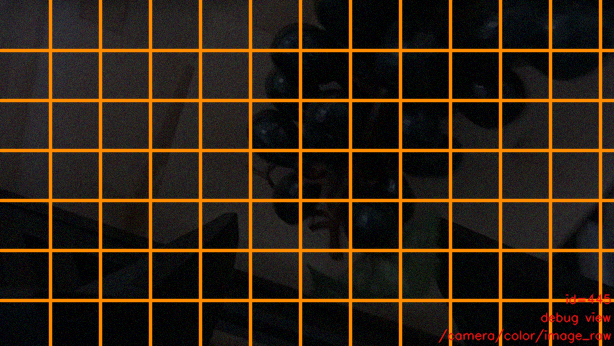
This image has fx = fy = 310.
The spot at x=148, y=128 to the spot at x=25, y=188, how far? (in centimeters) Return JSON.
{"estimate_cm": 6.6}
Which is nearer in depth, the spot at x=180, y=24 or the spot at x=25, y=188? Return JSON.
{"estimate": "spot at x=180, y=24"}
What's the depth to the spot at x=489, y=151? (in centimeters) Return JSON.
{"estimate_cm": 13.9}
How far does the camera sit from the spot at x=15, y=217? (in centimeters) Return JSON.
{"estimate_cm": 13.2}
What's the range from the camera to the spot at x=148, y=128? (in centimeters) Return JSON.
{"estimate_cm": 13.0}
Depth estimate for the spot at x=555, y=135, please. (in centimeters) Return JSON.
{"estimate_cm": 13.7}
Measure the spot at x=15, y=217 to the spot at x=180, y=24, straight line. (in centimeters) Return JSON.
{"estimate_cm": 10.9}
